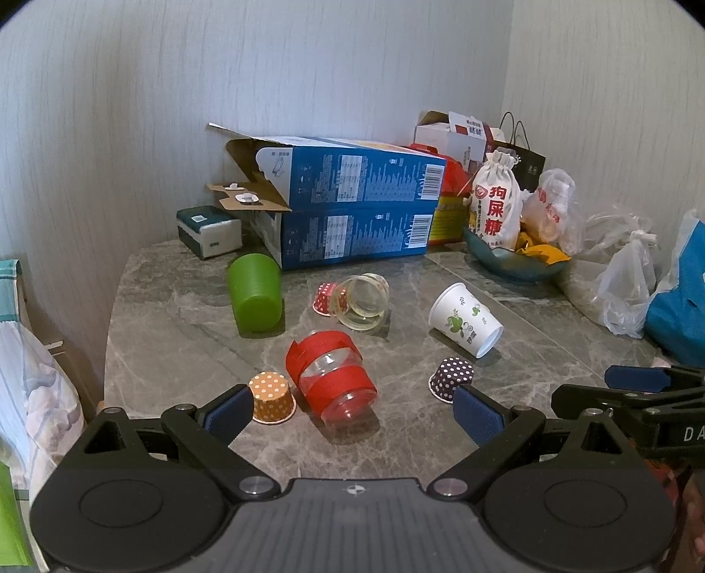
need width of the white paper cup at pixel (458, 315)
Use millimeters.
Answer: Approx. 58 millimeters
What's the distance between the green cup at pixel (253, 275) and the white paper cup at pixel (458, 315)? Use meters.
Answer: Approx. 0.252 meters
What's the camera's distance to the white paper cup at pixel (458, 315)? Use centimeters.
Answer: Approx. 38.2 centimeters
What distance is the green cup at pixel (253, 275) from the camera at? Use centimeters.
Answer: Approx. 38.4 centimeters
